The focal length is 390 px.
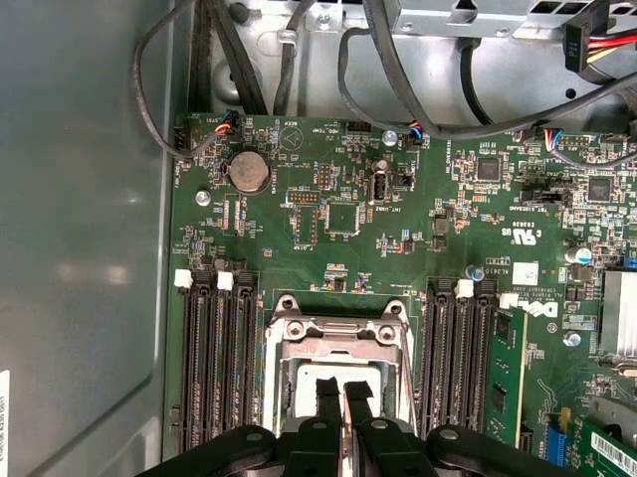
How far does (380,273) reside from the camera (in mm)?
204

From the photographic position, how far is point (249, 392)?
0.667 ft

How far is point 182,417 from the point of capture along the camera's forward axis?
0.203 m

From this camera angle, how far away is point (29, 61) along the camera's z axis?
105 millimetres

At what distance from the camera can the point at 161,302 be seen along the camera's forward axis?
200 millimetres

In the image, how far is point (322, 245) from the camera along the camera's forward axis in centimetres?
20.3

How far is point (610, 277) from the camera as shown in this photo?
197 millimetres

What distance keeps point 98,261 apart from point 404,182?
14.0cm

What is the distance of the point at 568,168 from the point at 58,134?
0.225 m

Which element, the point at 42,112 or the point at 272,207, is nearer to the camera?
the point at 42,112

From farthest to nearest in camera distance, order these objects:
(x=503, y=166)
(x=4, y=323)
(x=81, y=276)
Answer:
(x=503, y=166) → (x=81, y=276) → (x=4, y=323)

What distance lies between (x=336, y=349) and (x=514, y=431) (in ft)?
0.285

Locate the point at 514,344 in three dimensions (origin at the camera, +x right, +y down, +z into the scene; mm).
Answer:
(88, 45, 176)

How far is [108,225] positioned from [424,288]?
0.149m

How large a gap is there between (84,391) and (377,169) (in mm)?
153

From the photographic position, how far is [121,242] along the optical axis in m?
0.162

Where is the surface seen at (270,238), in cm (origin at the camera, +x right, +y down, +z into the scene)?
(-2.5, -0.3, 20.4)

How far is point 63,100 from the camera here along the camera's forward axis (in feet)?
0.394

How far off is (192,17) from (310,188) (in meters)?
0.116

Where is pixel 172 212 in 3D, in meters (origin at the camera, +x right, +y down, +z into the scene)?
(-0.076, -0.017, 0.204)

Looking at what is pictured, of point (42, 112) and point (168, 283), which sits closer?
point (42, 112)

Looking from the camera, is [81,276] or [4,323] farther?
[81,276]

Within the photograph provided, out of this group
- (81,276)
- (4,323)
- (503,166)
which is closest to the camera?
(4,323)
